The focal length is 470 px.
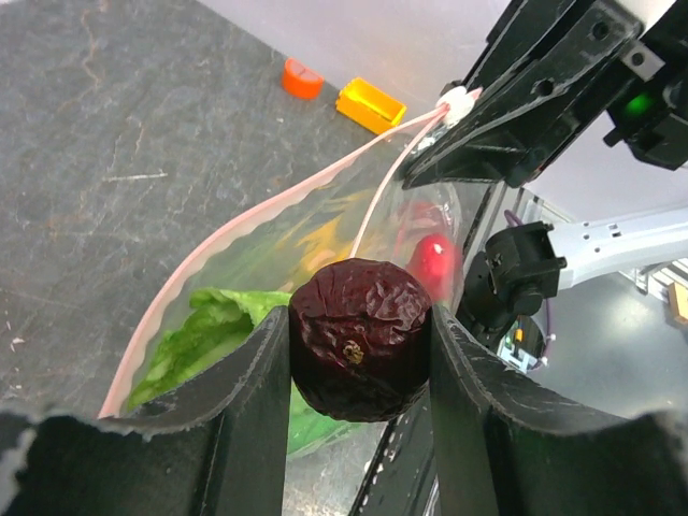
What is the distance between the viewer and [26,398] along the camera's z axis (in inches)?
15.55

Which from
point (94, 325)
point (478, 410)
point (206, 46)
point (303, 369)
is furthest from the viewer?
point (206, 46)

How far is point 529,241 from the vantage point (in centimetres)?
49.7

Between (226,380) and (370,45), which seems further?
(370,45)

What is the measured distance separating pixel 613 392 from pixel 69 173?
2.380 ft

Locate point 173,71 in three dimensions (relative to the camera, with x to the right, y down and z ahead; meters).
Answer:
(-0.244, -0.267, 0.678)

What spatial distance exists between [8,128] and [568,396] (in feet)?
2.417

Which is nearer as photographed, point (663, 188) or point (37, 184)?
point (37, 184)

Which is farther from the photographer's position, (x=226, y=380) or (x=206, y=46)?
(x=206, y=46)

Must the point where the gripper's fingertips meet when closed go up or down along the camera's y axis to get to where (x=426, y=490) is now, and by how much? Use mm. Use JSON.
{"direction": "down", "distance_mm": 212}

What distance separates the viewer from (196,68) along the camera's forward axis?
2.292ft

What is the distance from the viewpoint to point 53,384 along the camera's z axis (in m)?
0.407

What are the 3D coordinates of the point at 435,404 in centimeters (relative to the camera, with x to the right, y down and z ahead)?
(2.6, 4.1, 12.8)

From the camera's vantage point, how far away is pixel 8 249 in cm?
45.9

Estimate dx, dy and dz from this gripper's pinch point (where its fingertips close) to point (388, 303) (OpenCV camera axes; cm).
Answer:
(0.7, -0.6, -1.4)

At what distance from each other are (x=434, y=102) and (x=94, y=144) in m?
0.511

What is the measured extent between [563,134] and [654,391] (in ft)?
1.843

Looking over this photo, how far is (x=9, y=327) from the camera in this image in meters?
0.421

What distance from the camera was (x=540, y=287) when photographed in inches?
19.30

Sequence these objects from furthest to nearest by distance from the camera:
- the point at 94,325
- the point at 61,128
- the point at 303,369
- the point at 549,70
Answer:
the point at 61,128
the point at 94,325
the point at 549,70
the point at 303,369

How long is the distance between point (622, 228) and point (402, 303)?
43.8 cm

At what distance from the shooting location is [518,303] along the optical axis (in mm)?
496

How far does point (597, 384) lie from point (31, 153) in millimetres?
745

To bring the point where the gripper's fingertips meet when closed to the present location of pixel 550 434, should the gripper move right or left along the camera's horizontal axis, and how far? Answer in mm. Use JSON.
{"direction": "right", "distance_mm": 16}

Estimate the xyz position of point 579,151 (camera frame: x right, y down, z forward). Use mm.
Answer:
(378, -171, 722)

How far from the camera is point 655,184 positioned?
0.703 m

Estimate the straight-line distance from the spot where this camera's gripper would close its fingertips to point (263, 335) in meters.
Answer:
0.041
